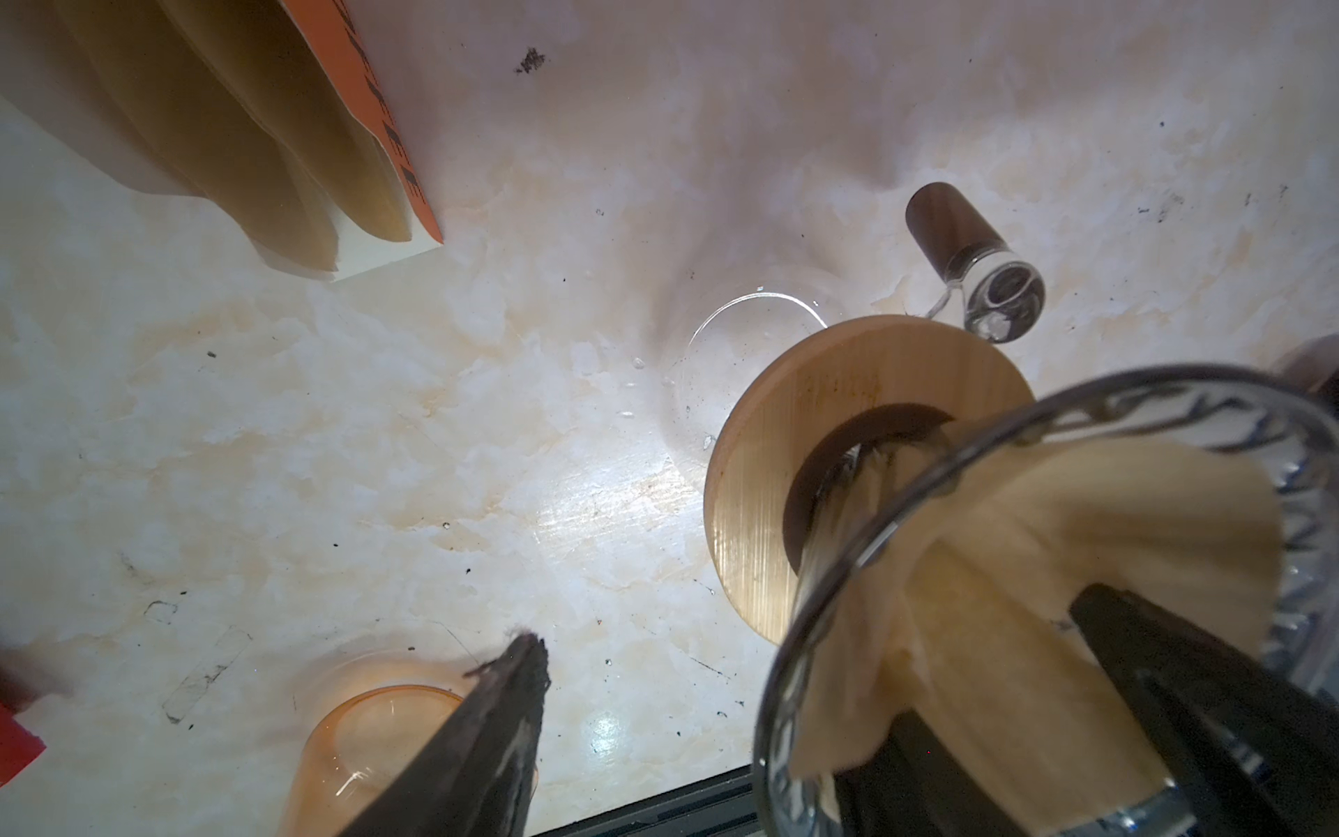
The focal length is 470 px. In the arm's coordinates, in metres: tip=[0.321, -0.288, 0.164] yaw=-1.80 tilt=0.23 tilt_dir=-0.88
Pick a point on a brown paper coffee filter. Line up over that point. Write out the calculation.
Brown paper coffee filter: at (188, 117)
Where the gripper would land: (629, 417)
Error right in the image ≈ -0.118 m
Error up in the image ≈ 0.108 m
Image right, in the arm's axes = (cos(yaw), sin(yaw)) = (cos(-1.80), sin(-1.80)) = (-0.227, -0.974)
Image up, in the arm's axes = (-sin(yaw), cos(yaw)) = (0.974, -0.227)
Move = error right × image right + error up × image up = -0.118 × (-0.227, -0.974) + 0.108 × (0.974, -0.227) = (0.132, 0.090) m
Goal = tip + move = (0.321, -0.288) + (0.132, 0.090) = (0.453, -0.198) m
Length of the move = √(0.132² + 0.090²) = 0.160 m
Lined up before the move (within 0.02 m)? 0.160 ≥ 0.02, so no
